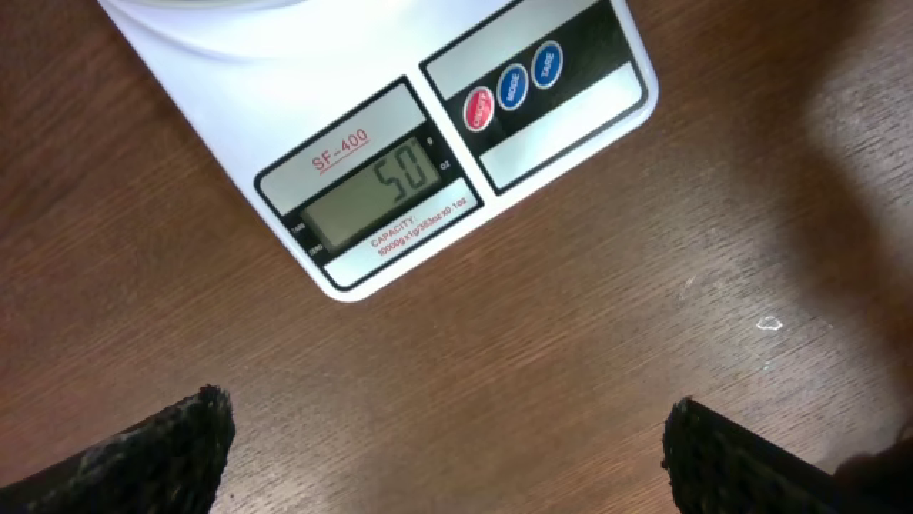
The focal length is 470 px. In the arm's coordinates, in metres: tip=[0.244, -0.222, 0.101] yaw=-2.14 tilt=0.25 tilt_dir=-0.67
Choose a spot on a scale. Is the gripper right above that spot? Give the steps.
Scale: at (388, 114)
Going straight down, the gripper lands at: (448, 282)
Offset right in the image ≈ -0.022 m
Offset up in the image ≈ 0.069 m
Image right, in the arm's axes = (cos(yaw), sin(yaw)) = (cos(-2.14), sin(-2.14)) = (-0.539, -0.842)
Image up, in the arm's axes = (-sin(yaw), cos(yaw)) = (0.842, -0.539)
Move = offset right * image right + offset up * image up = -0.022 * (-0.539, -0.842) + 0.069 * (0.842, -0.539) = (0.070, -0.019) m
Goal = tip + move = (0.244, -0.222) + (0.070, -0.019) = (0.314, -0.241) m
Distance to move = sqrt(0.070^2 + (-0.019)^2) = 0.073 m
Lined up (within 0.02 m)? 0.073 >= 0.02, so no
